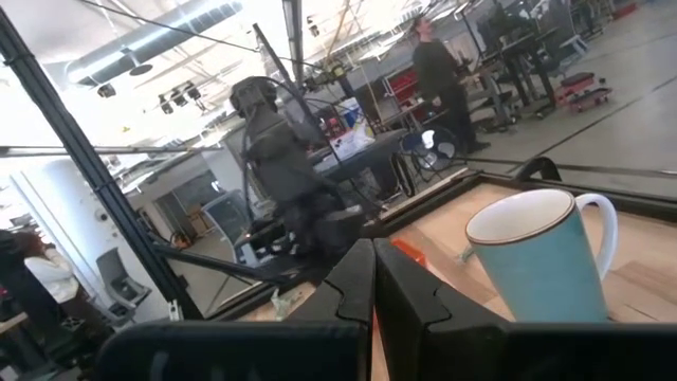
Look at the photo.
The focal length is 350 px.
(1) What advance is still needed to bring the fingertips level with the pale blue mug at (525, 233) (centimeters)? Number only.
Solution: 15.0
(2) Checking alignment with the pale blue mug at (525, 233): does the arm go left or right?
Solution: right
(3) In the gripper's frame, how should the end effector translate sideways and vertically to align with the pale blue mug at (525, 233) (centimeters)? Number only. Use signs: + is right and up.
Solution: 13.7, -7.1
